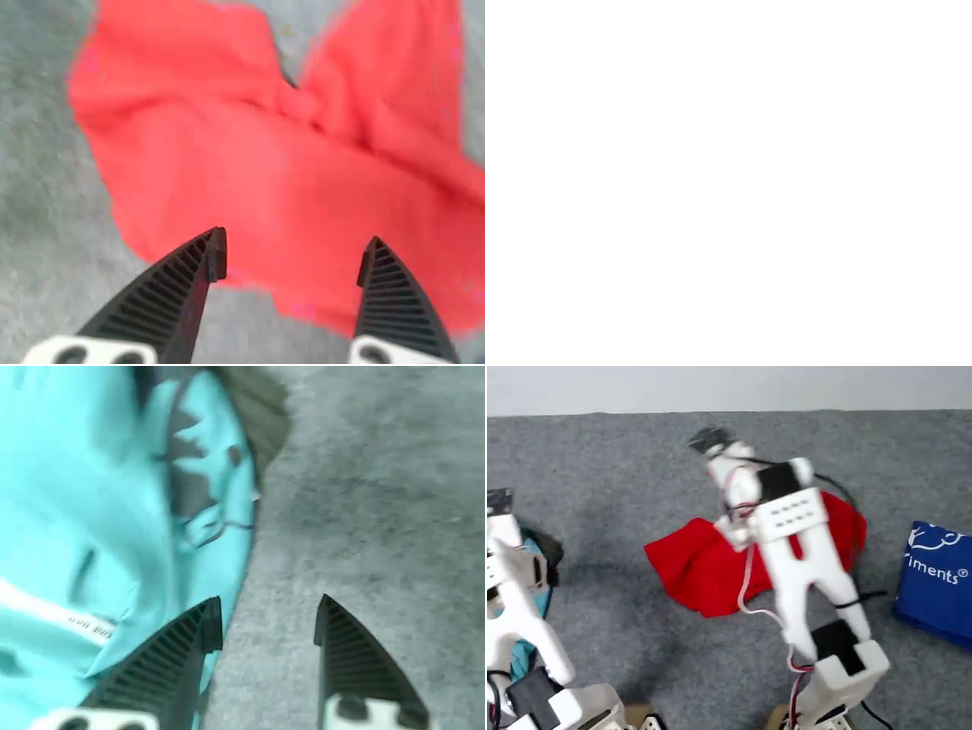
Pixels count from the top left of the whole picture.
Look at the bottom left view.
Depth comparison of the teal shirt near (92, 518) and the surface at (188, 604): the farther is the surface at (188, 604).
The distance of the teal shirt near (92, 518) from the surface at (188, 604) is about 6.7 cm.
Straight-line distance, the surface at (111, 380) to the surface at (343, 556): 13.3 cm.
The distance separating the surface at (224, 514) and the surface at (168, 560) is roughly 3.7 cm.
